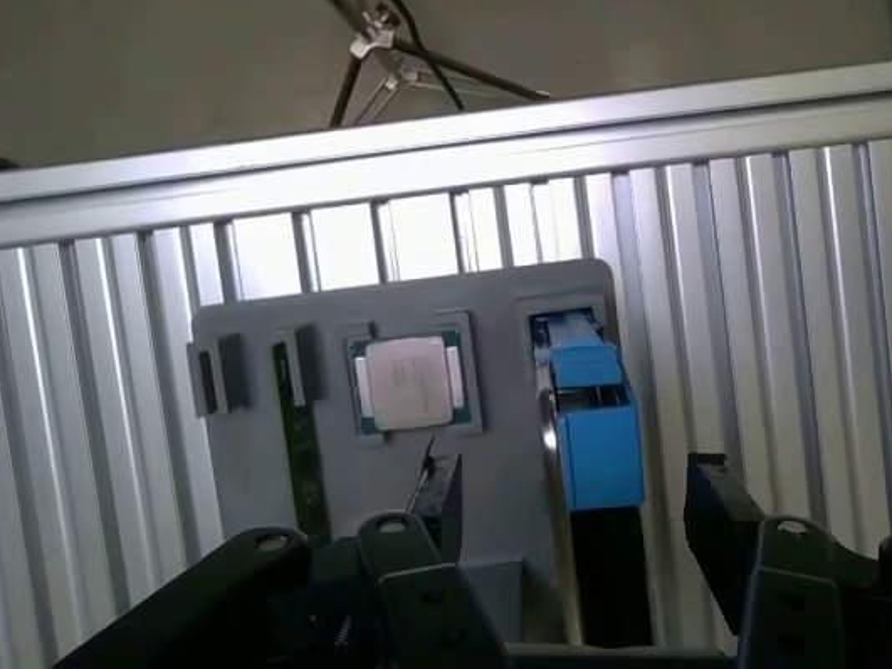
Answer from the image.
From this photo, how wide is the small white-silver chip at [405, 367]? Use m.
About 0.038m.
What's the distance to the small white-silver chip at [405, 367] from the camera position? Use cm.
About 31.7cm.
